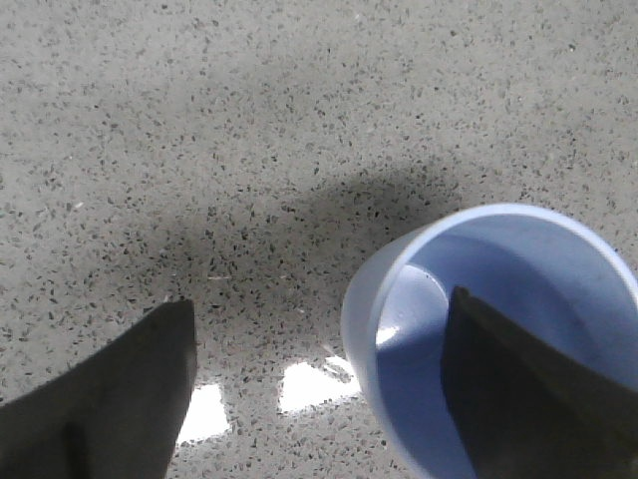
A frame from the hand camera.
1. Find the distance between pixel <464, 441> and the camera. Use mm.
101 mm.
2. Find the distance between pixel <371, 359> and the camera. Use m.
0.120 m.
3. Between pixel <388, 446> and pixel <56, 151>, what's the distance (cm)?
19.8 cm.
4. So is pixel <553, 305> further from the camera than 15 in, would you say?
No.
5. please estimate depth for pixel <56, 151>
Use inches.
8.6 in.
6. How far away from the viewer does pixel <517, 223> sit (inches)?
5.4 in.
